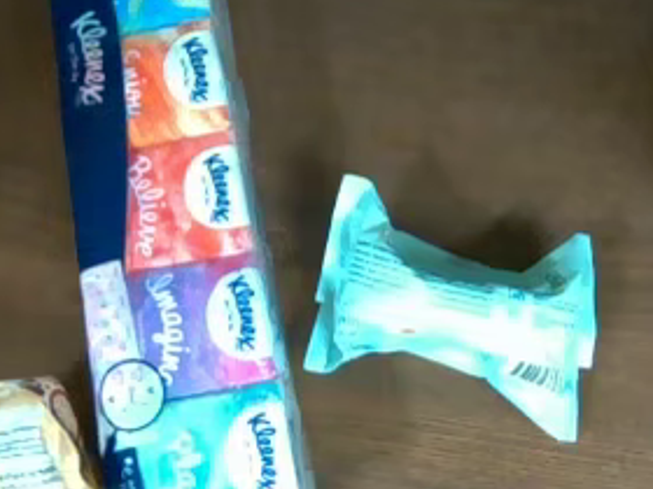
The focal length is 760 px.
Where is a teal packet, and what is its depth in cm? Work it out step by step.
Position in the image: (497, 322)
Edges: (322, 273), (593, 342)
Span in pixels = √((593 − 322)² + (342 − 273)²) = 280 px
Actual span ≈ 11.4 cm
Depth = focal length × actual span / span in pixels = 760 × 11.4 / 280 = 30.9 cm
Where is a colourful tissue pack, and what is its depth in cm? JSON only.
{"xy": [208, 480], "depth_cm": 27.8}
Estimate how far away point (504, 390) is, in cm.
31.5
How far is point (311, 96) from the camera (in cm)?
37.8
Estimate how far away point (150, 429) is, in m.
0.284
